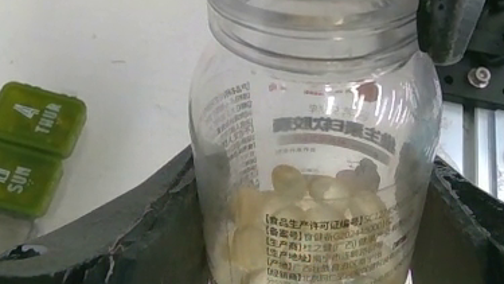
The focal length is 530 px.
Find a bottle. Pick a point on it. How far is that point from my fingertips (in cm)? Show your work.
Where the fingertips would meet: pixel (312, 154), depth ≈ 14.9 cm
Bottle: pixel (316, 94), depth ≈ 8.3 cm
Forward = object depth − fingertip depth = 8.3 − 14.9 = -6.6 cm
Right of the fingertips ≈ 0.1 cm
Down from the fingertips ≈ -1.7 cm
Distance = √(forward² + right² + down²) = √((-6.6)² + 0.1² + (-1.7)²) = 6.8 cm
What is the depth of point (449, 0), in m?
0.074
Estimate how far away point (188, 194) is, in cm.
10.9
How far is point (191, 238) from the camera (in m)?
0.111
